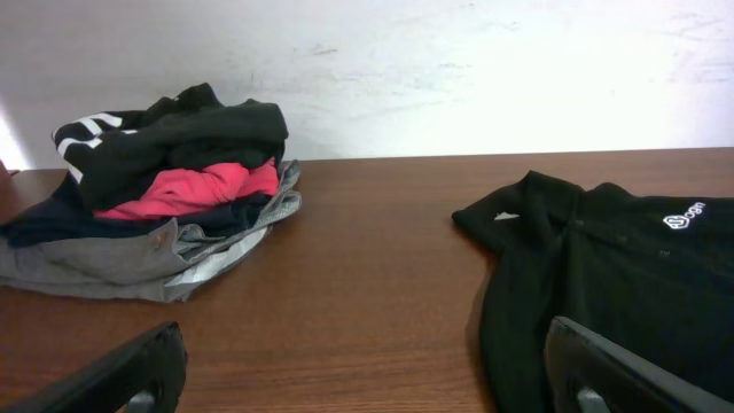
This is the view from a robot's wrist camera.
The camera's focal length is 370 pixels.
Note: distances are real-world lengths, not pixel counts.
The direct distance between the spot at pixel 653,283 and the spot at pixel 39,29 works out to 81 centimetres.
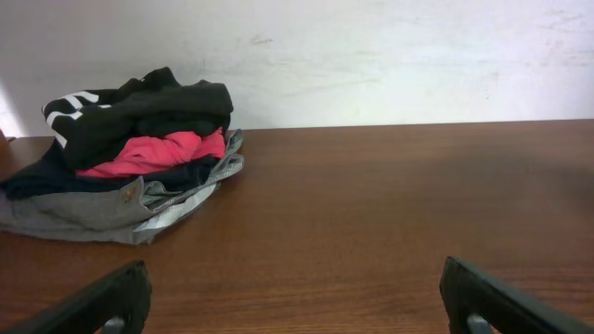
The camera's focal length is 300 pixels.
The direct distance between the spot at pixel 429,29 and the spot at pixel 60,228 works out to 63 centimetres.
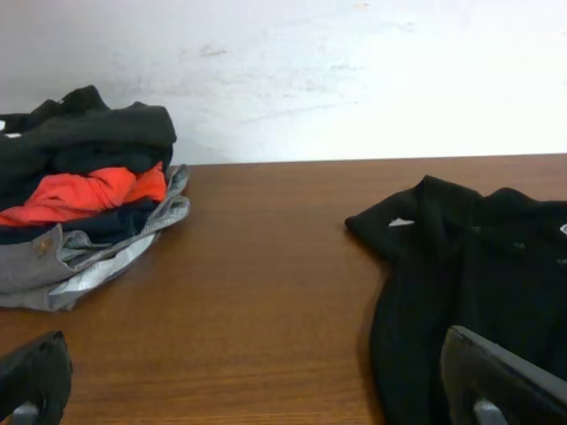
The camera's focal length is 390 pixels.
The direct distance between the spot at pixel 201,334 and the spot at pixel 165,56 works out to 40 centimetres.
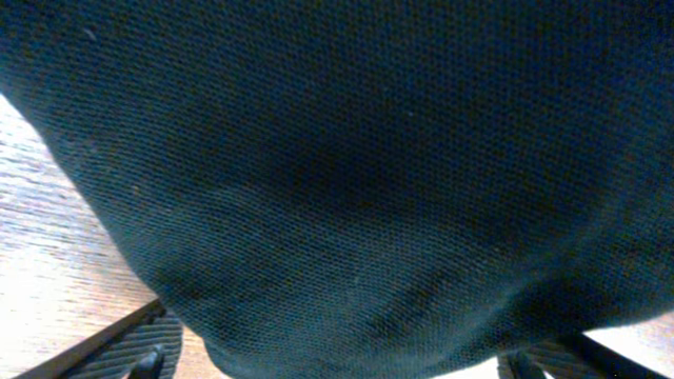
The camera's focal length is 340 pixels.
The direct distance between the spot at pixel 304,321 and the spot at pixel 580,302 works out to 6 centimetres.
